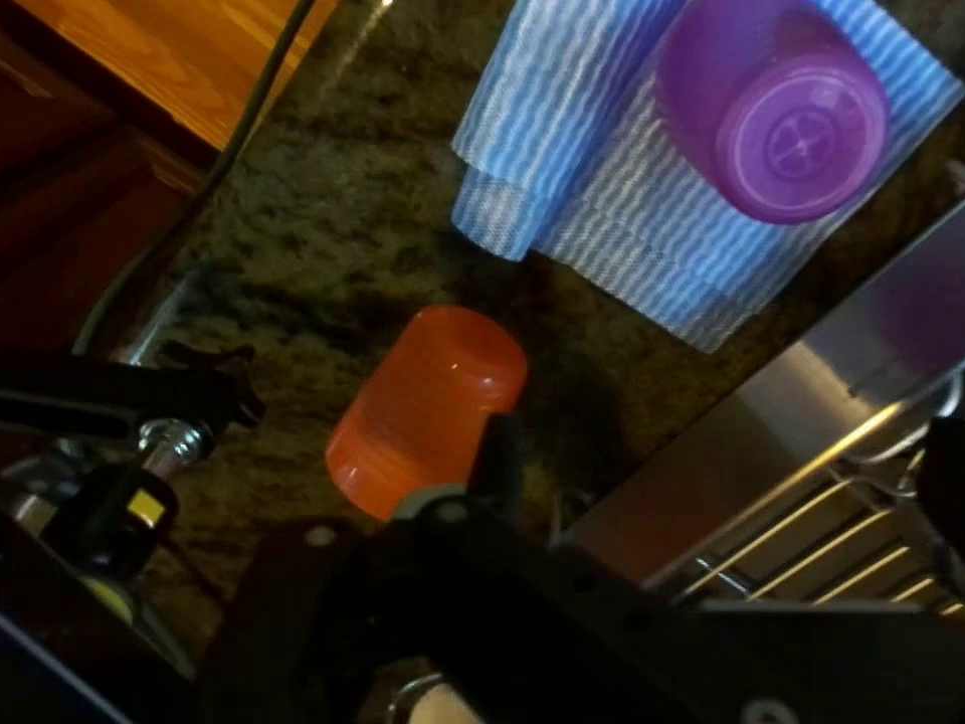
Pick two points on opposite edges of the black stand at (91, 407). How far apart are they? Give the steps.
True span ≈ 2.7 cm
Edges: (88, 436), (98, 360)
Span in the image = √((98 − 88)² + (436 − 360)²) = 77 px
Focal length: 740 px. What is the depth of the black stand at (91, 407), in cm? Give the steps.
Distance = focal length × true span ÷ span in the image = 740 × 2.7 ÷ 77 = 25.9 cm
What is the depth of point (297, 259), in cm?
35.2
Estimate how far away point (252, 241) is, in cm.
34.7
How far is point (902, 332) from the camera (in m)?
0.266
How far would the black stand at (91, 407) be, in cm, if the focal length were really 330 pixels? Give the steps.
Distance = focal length × true span ÷ span in the image = 330 × 2.7 ÷ 77 = 11.6 cm
